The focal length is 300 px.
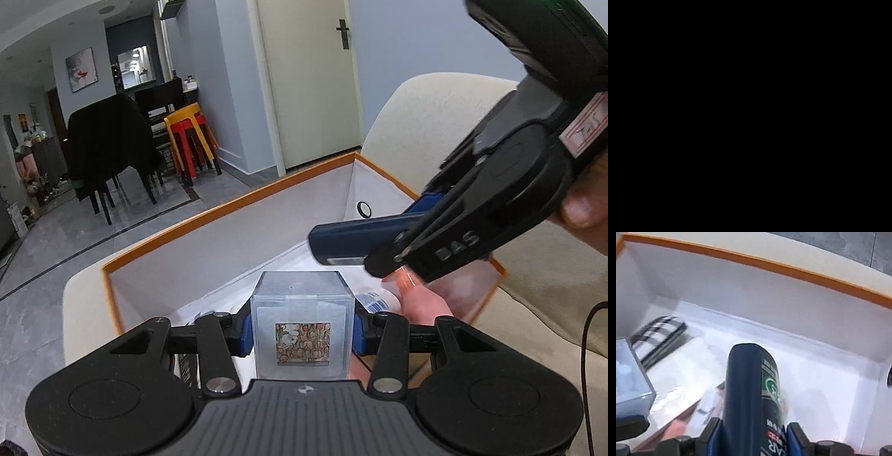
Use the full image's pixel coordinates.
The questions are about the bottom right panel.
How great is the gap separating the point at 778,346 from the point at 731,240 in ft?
0.682

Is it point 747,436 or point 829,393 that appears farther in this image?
point 829,393

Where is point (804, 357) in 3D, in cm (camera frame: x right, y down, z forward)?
(5.4, 1.4, 31.5)

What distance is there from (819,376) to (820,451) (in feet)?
0.706

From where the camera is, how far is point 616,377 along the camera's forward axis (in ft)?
0.531

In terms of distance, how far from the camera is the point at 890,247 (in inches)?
59.10

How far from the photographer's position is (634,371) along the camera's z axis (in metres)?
0.170

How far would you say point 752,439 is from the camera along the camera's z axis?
11.5cm

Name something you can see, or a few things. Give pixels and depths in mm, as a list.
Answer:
- dark blue bottle (755,419): 123 mm
- white carton (688,367): 281 mm
- striped black case (660,337): 310 mm
- open orange box (761,264): 249 mm
- sofa armrest (745,235): 450 mm

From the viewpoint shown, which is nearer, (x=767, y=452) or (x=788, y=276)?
(x=767, y=452)

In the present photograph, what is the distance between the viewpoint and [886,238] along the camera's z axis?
5.129 feet

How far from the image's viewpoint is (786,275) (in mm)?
248

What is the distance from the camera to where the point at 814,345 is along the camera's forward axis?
0.321 m

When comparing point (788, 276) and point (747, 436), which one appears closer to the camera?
point (747, 436)

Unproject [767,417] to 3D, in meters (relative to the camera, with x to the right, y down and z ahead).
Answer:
(0.006, 0.031, 0.125)

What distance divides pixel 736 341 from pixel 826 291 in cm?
11.8

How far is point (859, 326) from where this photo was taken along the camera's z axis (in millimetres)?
274

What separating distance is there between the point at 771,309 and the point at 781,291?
1.34 inches
